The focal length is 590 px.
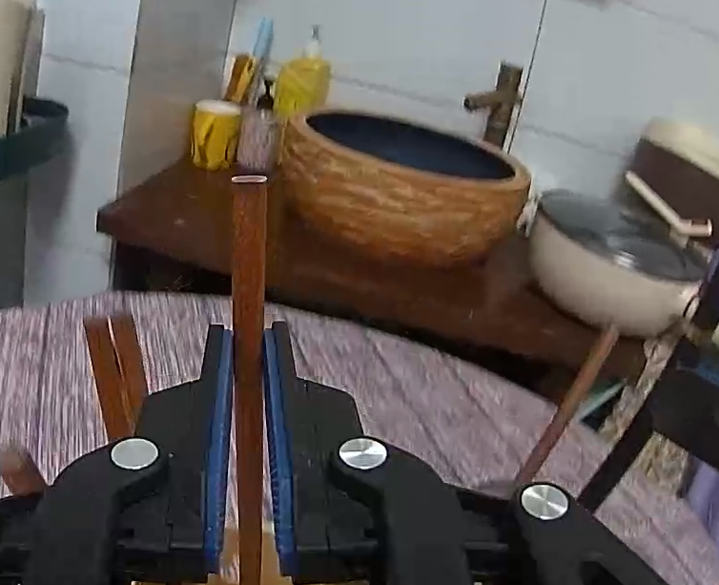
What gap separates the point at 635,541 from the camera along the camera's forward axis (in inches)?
17.34

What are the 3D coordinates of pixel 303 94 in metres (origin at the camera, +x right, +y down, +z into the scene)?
(-0.097, -0.360, 1.025)

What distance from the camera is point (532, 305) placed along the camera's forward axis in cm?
80.2

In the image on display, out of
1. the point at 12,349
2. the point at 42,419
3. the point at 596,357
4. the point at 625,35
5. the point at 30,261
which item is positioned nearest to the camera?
the point at 596,357

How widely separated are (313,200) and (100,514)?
73.7 centimetres

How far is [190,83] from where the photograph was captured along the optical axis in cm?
93.8

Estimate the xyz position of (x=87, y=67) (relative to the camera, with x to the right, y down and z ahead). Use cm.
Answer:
(-38.2, -31.4, 71.9)

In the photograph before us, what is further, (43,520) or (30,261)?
(30,261)

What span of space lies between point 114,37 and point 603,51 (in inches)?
34.88

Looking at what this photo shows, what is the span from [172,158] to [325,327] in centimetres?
51.8

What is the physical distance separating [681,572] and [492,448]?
222 mm

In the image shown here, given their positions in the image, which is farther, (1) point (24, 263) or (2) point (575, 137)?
(2) point (575, 137)

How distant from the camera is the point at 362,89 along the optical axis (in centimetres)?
108.3

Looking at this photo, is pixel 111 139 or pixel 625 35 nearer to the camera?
pixel 111 139

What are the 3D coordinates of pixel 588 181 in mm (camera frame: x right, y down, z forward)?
(475, -205, 1119)

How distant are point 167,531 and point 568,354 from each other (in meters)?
0.75

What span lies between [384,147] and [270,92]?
0.24m

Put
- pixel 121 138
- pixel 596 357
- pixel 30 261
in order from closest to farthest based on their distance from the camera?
pixel 596 357 → pixel 121 138 → pixel 30 261

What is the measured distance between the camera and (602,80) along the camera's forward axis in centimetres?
102.9

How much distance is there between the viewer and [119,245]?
0.84 metres

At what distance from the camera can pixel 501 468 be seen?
497 mm

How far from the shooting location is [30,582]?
0.176ft

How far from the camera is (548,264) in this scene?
30.69 inches
